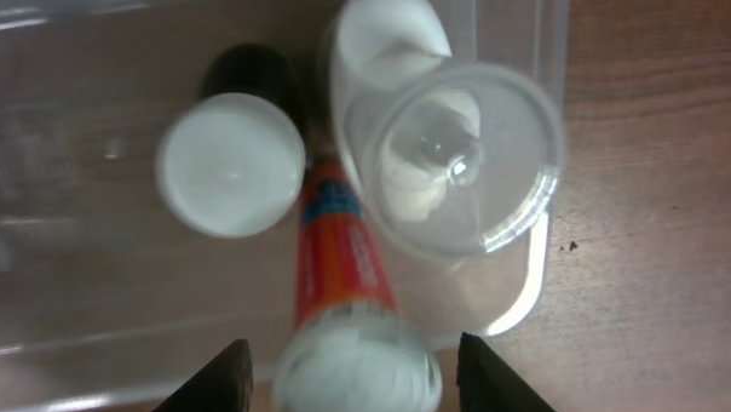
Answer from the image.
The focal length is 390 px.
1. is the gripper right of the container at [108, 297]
yes
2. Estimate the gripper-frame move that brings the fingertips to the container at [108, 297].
left 131 mm / down 61 mm / forward 108 mm
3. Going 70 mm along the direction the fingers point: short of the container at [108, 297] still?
yes
